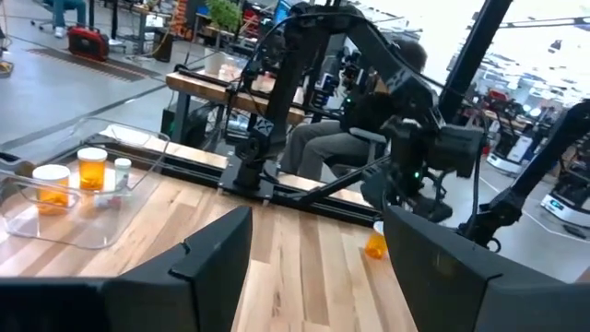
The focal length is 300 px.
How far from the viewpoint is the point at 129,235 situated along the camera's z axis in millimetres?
483

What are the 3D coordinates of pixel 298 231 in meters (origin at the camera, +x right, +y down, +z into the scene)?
(0.003, 0.134, 0.631)

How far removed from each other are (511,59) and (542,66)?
1.296 ft

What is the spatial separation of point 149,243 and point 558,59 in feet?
17.626

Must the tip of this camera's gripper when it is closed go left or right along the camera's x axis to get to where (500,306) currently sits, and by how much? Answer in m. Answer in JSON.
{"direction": "right", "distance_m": 0.028}

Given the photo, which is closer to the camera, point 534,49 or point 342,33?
point 342,33

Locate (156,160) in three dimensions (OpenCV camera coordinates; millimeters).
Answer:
(-325, -19, 686)

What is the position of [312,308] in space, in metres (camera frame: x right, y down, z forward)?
(0.025, 0.216, 0.459)

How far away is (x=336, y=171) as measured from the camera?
189.1cm

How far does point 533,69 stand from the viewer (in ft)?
13.507

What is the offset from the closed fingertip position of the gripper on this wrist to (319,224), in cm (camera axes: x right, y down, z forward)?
(4.1, 10.9, 57.0)

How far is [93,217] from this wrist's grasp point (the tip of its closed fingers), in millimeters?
433

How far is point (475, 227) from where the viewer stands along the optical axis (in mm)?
758

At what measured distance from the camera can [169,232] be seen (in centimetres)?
51.7

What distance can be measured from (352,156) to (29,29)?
5.571 m

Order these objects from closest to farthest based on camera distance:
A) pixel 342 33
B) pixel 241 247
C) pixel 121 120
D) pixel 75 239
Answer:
1. pixel 241 247
2. pixel 75 239
3. pixel 342 33
4. pixel 121 120

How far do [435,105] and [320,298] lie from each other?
36.6 centimetres

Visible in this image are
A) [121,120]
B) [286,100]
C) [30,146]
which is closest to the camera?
[286,100]

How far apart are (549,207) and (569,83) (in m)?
1.714

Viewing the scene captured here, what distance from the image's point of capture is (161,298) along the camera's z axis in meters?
0.047

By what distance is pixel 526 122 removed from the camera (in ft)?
14.287

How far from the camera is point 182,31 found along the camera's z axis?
4.690m

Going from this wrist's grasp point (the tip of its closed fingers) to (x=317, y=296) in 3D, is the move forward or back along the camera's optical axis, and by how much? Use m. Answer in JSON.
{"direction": "forward", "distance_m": 0.375}

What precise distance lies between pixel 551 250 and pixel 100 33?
6389 mm

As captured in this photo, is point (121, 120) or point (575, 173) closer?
point (121, 120)

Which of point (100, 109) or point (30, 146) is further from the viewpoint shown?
point (100, 109)

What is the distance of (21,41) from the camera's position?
4.173 metres
